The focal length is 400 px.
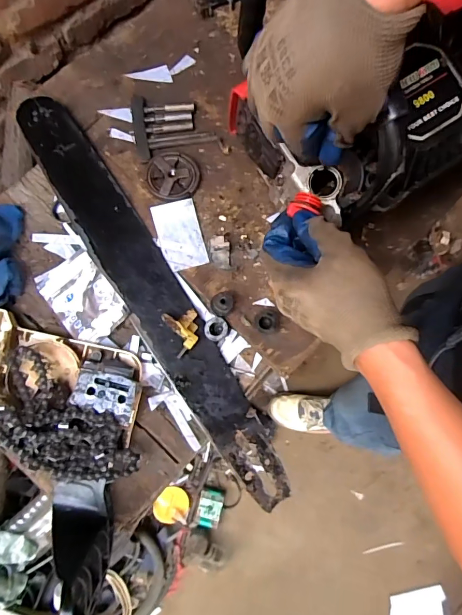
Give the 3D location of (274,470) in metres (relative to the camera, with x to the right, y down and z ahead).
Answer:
(0.045, 0.171, 0.429)

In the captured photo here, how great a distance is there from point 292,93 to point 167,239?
266 mm

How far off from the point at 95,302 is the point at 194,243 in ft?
0.432

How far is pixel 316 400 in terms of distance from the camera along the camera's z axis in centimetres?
117.6

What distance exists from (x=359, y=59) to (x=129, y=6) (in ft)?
2.291

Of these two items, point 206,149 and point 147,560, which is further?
point 147,560

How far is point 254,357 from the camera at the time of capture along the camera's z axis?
1.498 ft

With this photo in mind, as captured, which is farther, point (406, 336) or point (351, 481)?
point (351, 481)

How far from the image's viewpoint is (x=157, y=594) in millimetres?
1095

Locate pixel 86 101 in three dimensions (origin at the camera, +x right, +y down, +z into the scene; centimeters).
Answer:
(-18.4, -26.3, 51.0)

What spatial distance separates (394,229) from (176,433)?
1.124 ft

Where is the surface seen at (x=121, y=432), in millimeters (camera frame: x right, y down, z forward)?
(-110, 126, 411)

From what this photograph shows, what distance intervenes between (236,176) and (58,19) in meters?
0.441

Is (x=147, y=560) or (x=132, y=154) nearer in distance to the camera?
(x=132, y=154)

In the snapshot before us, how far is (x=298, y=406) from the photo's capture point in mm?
1182

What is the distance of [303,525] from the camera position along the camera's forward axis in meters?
1.148

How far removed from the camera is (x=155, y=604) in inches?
42.85

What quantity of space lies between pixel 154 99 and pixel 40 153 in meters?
0.159

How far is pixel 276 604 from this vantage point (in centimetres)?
111.0

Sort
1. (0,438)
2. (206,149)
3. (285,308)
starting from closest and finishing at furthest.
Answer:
(285,308) < (0,438) < (206,149)

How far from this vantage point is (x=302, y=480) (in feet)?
3.877

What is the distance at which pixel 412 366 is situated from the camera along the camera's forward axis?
283 millimetres

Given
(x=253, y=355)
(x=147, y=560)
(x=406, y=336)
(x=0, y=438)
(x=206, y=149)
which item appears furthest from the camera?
(x=147, y=560)
